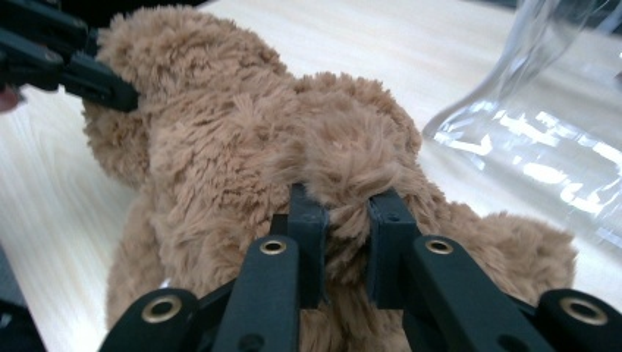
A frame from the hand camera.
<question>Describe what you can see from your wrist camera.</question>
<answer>A fluffy brown plush toy is on a pale wood-look table, with my black gripper jaws pinching its fur in the foreground. Another black gripper reaches in at the upper left, touching the toy. A clear, see-through container is on the right.</answer>
<question>Is point (x=399, y=69) nearer to the camera than point (x=157, y=137), or the other way round?</question>
<answer>point (x=157, y=137)</answer>
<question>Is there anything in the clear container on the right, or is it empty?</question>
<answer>It looks empty.</answer>
<question>What's the depth of the bear at pixel (x=242, y=147) in this frame? Answer in inches. No need to be exact.</question>
<answer>5</answer>
<question>Depth of point (x=588, y=308) from the viewer? Answer in inches. No need to be exact.</question>
<answer>2</answer>
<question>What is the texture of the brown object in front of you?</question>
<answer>Soft, fluffy and furry.</answer>
